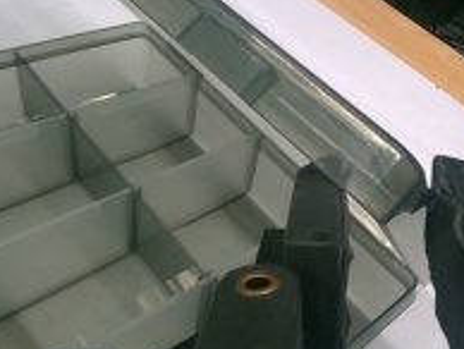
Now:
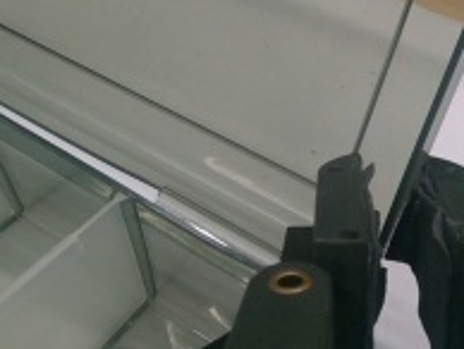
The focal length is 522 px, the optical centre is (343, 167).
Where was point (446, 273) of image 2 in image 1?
on the gripper
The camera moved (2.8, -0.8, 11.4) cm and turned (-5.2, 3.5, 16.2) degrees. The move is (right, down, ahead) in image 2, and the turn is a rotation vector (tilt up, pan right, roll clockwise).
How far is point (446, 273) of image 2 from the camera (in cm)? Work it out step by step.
Same point in image 1: it moves with the camera, so can't triangulate
Estimated depth ~ 7.7 cm
